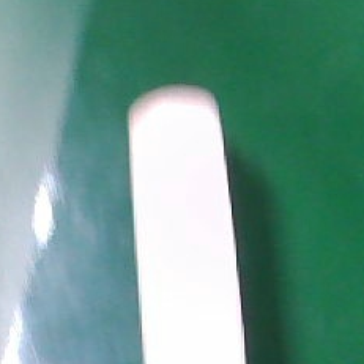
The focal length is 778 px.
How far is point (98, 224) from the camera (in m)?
0.362
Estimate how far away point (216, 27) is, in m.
0.392
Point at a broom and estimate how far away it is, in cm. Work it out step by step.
Position in the image: (189, 313)
Edges: (141, 346), (244, 338)
Size in the image = sqrt((244 - 141)**2 + (346 - 338)**2) = 103 px
Real size ~ 3.8 cm
Distance from the camera = focal length * real size / size in the image = 778 * 3.8 / 103 = 28.7 cm
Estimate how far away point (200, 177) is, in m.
0.308
